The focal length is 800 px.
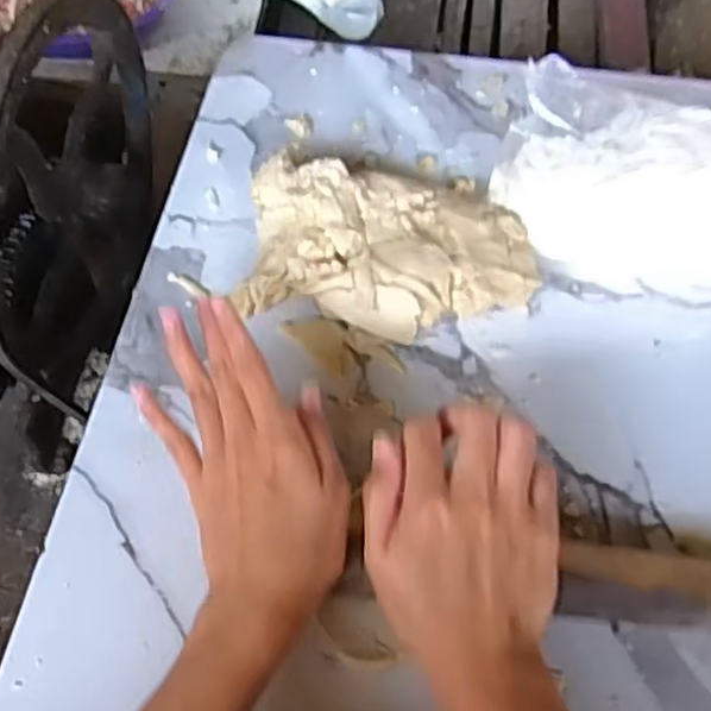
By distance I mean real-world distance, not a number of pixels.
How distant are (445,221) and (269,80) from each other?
19.5cm

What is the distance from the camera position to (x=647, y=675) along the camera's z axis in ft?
1.350

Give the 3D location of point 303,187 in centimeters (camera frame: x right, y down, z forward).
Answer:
(-3.5, -9.7, 46.8)

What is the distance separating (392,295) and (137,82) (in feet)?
0.946

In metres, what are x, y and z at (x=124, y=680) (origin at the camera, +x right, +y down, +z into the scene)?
(-0.121, 0.167, 0.391)

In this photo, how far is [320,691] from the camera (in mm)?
394

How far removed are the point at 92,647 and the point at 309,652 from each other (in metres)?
0.113

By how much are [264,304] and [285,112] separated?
6.44 inches

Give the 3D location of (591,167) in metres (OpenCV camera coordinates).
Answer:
(0.127, -0.106, 0.486)

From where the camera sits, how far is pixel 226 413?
0.390 meters

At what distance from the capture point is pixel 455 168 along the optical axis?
1.805 feet

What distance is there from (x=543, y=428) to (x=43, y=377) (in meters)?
0.326

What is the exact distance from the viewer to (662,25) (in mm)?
1187

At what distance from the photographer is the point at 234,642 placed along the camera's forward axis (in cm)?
33.2

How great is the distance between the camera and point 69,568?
413 millimetres

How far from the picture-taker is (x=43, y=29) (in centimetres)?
42.4

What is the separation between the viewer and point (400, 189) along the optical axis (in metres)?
0.494
